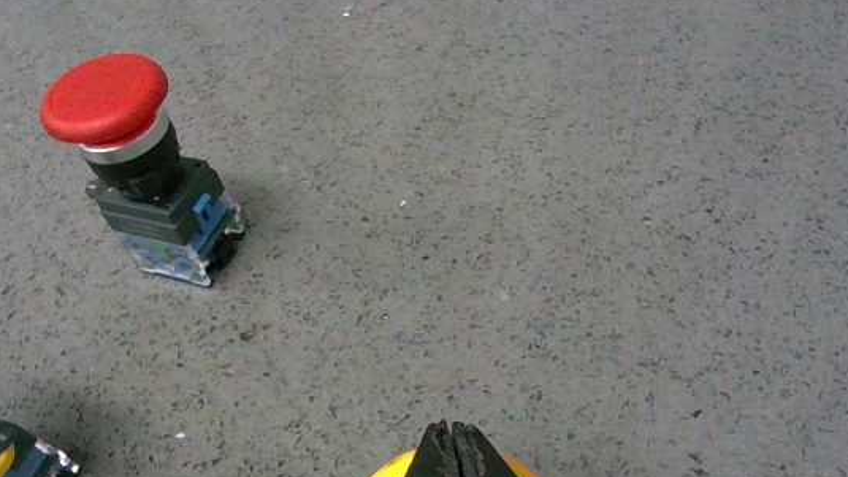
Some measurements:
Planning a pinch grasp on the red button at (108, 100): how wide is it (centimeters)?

3.5

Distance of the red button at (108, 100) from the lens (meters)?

0.184

